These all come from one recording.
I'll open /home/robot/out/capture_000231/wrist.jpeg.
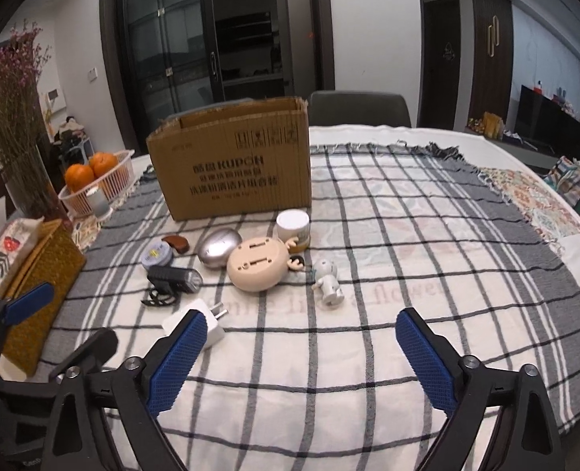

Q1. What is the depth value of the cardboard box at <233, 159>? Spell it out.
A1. Thirty-two centimetres

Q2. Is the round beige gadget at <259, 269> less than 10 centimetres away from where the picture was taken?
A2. No

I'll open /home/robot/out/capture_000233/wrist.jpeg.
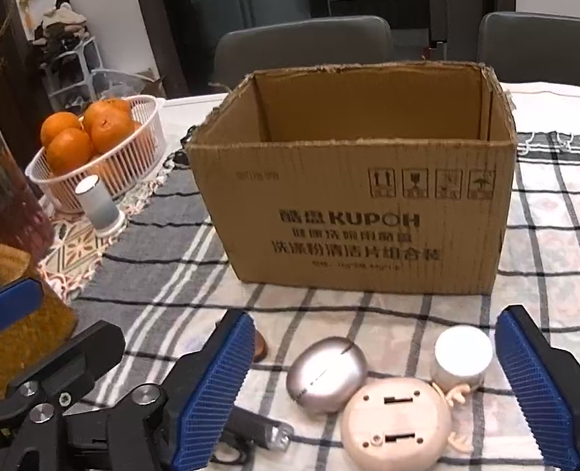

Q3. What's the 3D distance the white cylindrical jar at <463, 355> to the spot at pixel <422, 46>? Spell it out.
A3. Two hundred ninety-nine centimetres

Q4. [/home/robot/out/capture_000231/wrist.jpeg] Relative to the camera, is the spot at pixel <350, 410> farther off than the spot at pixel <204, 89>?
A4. No

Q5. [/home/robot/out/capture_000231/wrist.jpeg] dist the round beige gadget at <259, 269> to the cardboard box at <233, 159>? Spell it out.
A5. Sixteen centimetres

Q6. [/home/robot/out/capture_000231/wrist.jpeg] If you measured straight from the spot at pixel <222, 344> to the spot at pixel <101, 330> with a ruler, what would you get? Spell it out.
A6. Fourteen centimetres

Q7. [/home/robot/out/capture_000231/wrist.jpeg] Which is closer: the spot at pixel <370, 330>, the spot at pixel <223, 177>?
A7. The spot at pixel <370, 330>

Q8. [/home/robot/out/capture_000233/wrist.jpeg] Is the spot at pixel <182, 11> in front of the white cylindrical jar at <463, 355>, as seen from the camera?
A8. No

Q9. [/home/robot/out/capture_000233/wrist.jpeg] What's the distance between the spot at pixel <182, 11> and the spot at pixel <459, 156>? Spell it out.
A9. One hundred eighty-two centimetres

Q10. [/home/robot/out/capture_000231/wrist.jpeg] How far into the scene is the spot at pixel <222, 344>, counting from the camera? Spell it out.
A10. Twenty-two centimetres

